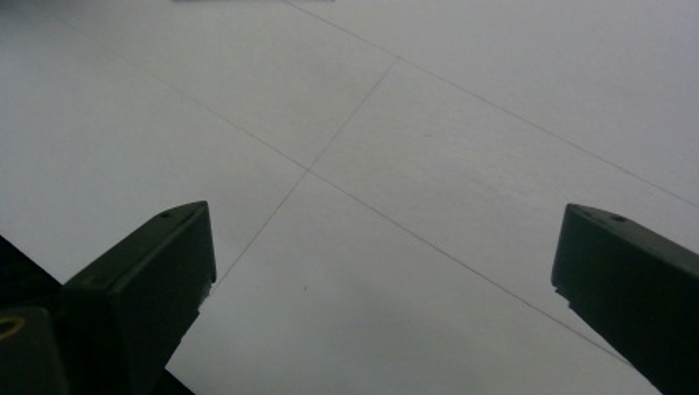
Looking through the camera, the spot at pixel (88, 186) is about 181mm away.
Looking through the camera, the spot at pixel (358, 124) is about 199mm away.
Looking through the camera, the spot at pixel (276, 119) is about 199mm away.
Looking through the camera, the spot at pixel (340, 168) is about 188mm away.
